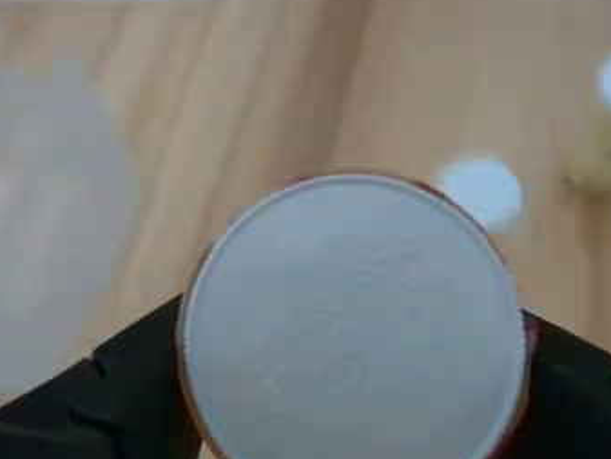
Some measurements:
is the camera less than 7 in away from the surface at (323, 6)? no
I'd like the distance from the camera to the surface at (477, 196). approx. 7.5 in
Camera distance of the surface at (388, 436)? approx. 3.0 in
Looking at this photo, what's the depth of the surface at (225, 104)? approx. 12.1 in
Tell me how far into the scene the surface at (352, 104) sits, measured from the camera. approx. 11.6 in
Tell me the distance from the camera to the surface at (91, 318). approx. 10.8 in
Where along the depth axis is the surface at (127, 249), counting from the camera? approx. 11.2 in
